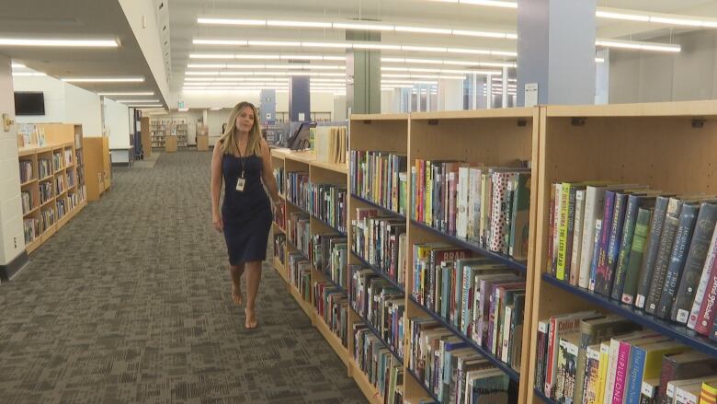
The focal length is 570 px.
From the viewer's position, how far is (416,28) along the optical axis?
873 centimetres

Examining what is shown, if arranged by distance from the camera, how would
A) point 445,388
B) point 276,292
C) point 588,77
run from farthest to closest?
point 276,292 → point 588,77 → point 445,388

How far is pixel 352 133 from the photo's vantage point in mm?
3393

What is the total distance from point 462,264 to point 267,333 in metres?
2.37

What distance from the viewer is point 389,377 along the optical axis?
2.96 metres

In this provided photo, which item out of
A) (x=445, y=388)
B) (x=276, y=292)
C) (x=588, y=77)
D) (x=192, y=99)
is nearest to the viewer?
(x=445, y=388)

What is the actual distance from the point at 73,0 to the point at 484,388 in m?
3.20

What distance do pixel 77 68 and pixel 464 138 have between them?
21.7 ft

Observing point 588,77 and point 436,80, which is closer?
point 588,77

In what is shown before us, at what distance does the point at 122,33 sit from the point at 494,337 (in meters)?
4.01

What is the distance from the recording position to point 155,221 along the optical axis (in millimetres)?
8852

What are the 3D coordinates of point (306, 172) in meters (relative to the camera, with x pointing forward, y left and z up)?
(4.90, 0.45, 0.25)

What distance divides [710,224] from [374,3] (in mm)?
9870

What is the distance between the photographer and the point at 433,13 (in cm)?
1128

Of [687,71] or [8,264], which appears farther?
[687,71]

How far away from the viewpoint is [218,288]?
530cm

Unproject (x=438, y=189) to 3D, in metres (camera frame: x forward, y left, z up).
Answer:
(2.35, -0.33, 0.05)

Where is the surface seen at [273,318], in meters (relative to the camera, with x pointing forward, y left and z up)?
(4.51, 0.67, -0.92)

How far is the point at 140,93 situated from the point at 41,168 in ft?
18.2

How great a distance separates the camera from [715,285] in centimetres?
118

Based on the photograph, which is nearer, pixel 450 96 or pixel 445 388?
pixel 445 388

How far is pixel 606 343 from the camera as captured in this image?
146cm

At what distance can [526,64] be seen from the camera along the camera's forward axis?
171 inches
